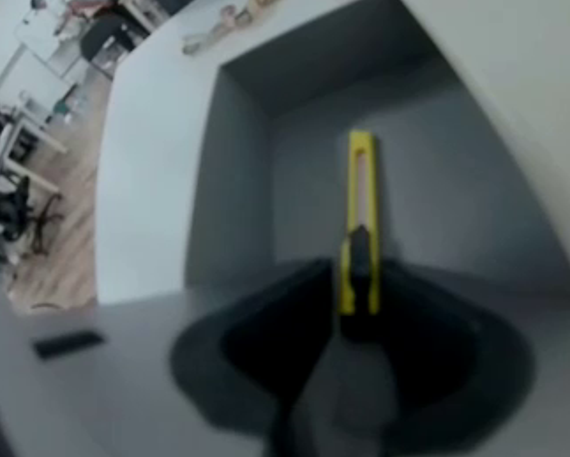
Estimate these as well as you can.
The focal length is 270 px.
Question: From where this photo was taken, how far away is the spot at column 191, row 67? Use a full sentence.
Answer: The distance between the lens and the spot at column 191, row 67 is 28.4 cm.

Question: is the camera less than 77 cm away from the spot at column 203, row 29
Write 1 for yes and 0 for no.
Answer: 1

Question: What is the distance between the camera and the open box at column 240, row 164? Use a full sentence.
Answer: The open box at column 240, row 164 appears at a camera distance of 13.7 cm.

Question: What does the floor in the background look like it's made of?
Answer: Wood or wood-look planks

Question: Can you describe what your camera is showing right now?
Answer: My dark gripper fingers are around a yellow utility knife at a grey open box on a white surface, with chairs and a wooden-looking floor in the background.

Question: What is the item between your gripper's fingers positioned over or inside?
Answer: A grey open box

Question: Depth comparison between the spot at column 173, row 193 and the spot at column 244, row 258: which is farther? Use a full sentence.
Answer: For the spot at column 173, row 193 versus the spot at column 244, row 258, the deeper object is the spot at column 173, row 193.

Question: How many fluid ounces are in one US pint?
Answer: 16 fluid ounces

